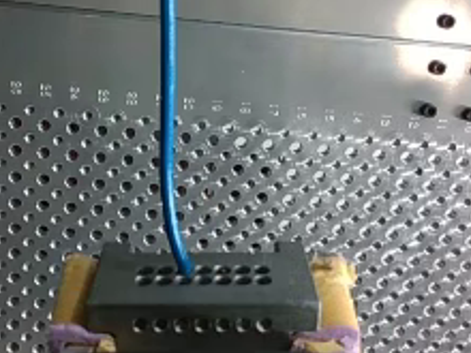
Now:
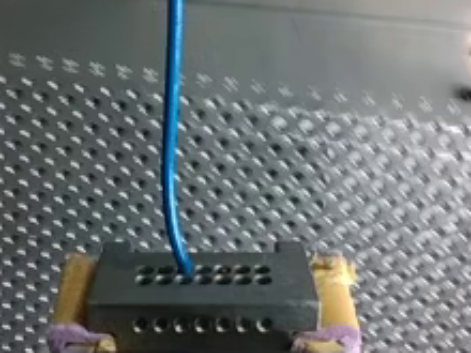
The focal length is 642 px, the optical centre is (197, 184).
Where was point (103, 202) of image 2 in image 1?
[59, 230]
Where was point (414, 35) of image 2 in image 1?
[373, 51]
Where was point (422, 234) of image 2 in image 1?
[386, 250]
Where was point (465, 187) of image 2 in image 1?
[427, 202]
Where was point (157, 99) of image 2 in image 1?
[112, 121]
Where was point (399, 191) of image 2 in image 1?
[362, 208]
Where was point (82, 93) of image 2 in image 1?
[31, 115]
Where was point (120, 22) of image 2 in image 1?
[70, 41]
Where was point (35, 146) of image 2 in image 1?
out of view
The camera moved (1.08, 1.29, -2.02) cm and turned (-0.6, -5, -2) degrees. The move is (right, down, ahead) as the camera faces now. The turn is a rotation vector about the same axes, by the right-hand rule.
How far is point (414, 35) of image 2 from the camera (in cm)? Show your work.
In image 1: (373, 51)
Lens distortion: small
With the camera's turn undone = (373, 51) rotated by (0.6, 5, 2) degrees = (440, 47)
Shift in x = 440 - 414 = 26 px
Pixels from centre = 440 - 197 = 243 px
Depth = (focal length * move right - pixels from centre * move ahead) / shift = (642 * 1.08 - 243 * (-2.02)) / 26 = (693.36 - (-490.86)) / 26 = 1184.22 / 26 = 45.5 cm
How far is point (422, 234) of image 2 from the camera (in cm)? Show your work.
In image 1: (386, 250)
Lens distortion: small
With the camera's turn undone = (386, 250) rotated by (0.6, 5, 2) degrees = (446, 253)
Shift in x = 446 - 422 = 24 px
Pixels from centre = 446 - 197 = 249 px
Depth = (focal length * move right - pixels from centre * move ahead) / shift = (642 * 1.08 - 249 * (-2.02)) / 24 = (693.36 - (-502.98)) / 24 = 1196.34 / 24 = 49.8 cm
